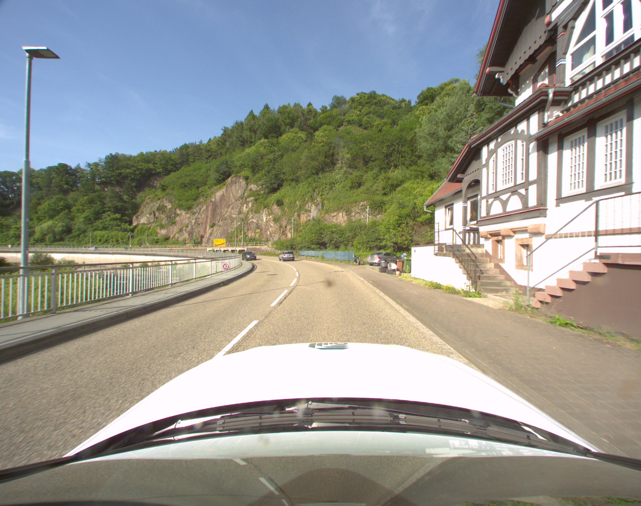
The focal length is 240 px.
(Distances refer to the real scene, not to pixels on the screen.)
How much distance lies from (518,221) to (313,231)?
36.4 meters

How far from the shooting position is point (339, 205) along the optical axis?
189ft

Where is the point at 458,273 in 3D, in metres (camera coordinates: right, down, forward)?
(4.91, 0.79, 8.82)

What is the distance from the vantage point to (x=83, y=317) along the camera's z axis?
18.6 ft

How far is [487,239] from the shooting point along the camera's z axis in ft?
28.7

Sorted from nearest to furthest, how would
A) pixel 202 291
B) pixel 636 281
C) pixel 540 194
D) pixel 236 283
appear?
pixel 636 281 < pixel 540 194 < pixel 202 291 < pixel 236 283

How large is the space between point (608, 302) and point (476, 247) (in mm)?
6415

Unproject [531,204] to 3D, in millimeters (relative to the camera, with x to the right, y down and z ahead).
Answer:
(5722, -1280, 6663)

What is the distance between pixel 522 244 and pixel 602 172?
260 cm

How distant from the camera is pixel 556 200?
6.09 m

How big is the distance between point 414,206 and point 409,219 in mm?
2610

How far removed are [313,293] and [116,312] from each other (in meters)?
5.61

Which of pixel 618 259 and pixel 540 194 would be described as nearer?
pixel 618 259

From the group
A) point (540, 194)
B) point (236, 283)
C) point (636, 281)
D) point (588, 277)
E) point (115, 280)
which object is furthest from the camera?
point (236, 283)

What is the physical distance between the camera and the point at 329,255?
3285 cm

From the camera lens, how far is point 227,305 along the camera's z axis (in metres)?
7.54

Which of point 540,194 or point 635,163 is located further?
point 540,194

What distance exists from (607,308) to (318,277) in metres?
12.0

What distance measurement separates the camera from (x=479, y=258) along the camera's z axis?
869 centimetres

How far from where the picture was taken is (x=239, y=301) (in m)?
8.03

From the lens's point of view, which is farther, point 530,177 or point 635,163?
point 530,177

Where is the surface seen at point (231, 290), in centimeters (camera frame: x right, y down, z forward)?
(-427, 175, 1101)

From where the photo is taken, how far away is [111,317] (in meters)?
5.94
